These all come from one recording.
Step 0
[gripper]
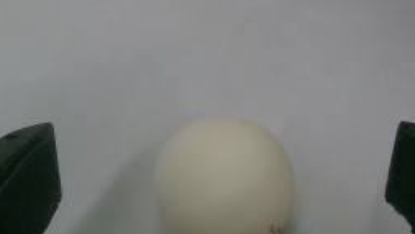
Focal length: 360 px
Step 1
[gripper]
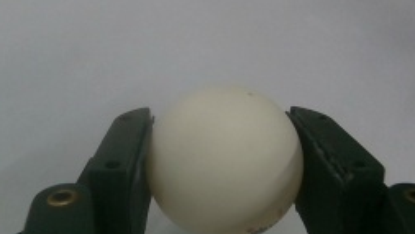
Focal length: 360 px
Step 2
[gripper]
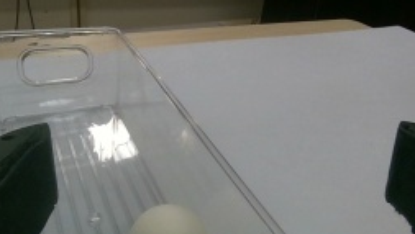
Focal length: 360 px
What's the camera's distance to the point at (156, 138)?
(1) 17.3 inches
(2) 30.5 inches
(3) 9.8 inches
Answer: (3) 9.8 inches
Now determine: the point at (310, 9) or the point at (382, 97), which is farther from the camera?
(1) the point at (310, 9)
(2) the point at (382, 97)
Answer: (1) the point at (310, 9)
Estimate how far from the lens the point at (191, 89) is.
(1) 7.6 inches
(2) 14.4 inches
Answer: (2) 14.4 inches
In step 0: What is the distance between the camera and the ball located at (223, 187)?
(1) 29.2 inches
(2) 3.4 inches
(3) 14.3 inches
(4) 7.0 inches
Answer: (2) 3.4 inches
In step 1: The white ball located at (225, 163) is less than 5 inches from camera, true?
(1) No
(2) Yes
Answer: (2) Yes
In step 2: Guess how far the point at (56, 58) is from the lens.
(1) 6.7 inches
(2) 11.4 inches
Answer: (2) 11.4 inches
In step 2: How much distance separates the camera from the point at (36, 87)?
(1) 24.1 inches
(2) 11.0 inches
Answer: (2) 11.0 inches
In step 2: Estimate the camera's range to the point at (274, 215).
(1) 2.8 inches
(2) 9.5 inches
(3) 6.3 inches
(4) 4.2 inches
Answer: (2) 9.5 inches
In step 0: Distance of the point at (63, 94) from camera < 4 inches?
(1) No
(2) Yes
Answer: (1) No
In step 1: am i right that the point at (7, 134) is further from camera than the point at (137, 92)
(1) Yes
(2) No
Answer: (2) No
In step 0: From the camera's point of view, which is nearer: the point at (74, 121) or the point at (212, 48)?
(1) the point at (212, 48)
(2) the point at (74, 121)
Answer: (2) the point at (74, 121)
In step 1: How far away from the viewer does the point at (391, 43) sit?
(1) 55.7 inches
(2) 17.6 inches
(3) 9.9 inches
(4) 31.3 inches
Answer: (3) 9.9 inches
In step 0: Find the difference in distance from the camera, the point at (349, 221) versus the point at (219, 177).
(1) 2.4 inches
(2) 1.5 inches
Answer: (2) 1.5 inches
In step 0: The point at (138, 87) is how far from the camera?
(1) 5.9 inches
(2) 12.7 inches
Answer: (1) 5.9 inches
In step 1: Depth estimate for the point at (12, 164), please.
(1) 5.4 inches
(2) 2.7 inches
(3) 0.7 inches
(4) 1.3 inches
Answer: (1) 5.4 inches
